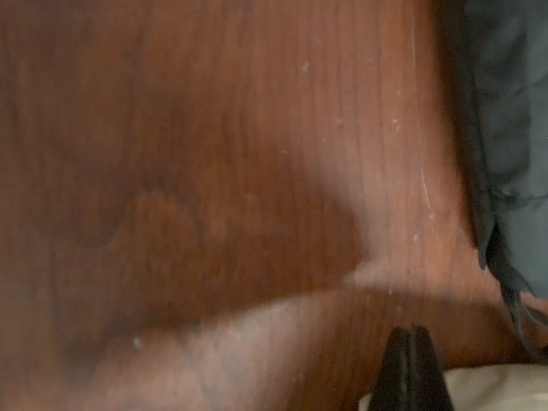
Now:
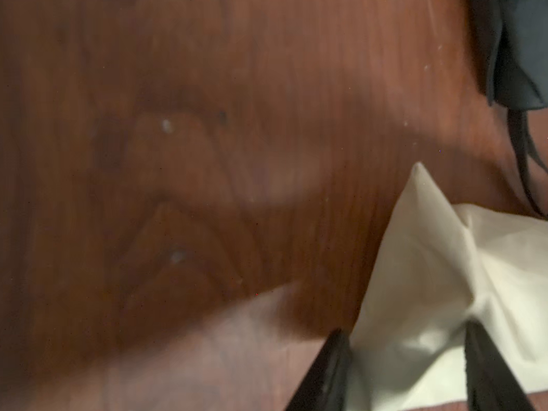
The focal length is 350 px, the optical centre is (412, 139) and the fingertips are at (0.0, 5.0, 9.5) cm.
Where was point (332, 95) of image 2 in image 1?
[312, 283]
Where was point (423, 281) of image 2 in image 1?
out of view
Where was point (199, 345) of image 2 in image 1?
out of view
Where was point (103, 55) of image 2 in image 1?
[75, 295]
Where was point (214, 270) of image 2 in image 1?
out of view
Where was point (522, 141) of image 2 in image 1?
[515, 307]
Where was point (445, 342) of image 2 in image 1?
out of view
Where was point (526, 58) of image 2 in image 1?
[520, 259]
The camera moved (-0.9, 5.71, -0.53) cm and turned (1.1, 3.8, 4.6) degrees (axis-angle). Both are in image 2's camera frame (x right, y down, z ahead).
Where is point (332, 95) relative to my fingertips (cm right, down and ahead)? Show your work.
Match in image 1: (312, 283)
Lens distortion: small
Corrected for the turn = (312, 283) rotated by (-1.1, -3.8, -4.6) degrees = (298, 303)
Disparity in y = 303 - 95 = 208 px
Pixels from centre = 303 - 139 = 164 px
Depth = (focal length × move down - pixels from centre × move ahead) / disparity = (350 × 5.71 - 164 × (-0.53)) / 208 = (1998.5 - (-86.92)) / 208 = 2085.42 / 208 = 10.0 cm
Right of the camera = (x - centre x) × depth / focal length = (332 - 412) × 10.0 / 350 = -2.3 cm
Down from the camera = (y - centre y) × depth / focal length = (95 - 139) × 10.0 / 350 = -1.3 cm
From the fingertips = (right, down, depth) - fingertips = (-2.3, -1.3, 10.0) - (0.0, 5.0, 9.5) = (-2.3, -6.3, 0.5) cm
Between the fingers? no
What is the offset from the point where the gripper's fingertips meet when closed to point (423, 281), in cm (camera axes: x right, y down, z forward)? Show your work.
Match in image 1: out of view, so can't triangulate
Depth ≈ 10.0 cm
Right of the camera ≈ 0.3 cm
Down from the camera ≈ 3.8 cm
From the fingertips = (right, down, depth) - fingertips = (0.3, 3.8, 10.0) - (0.0, 5.0, 9.5) = (0.3, -1.2, 0.5) cm
Between the fingers? maybe
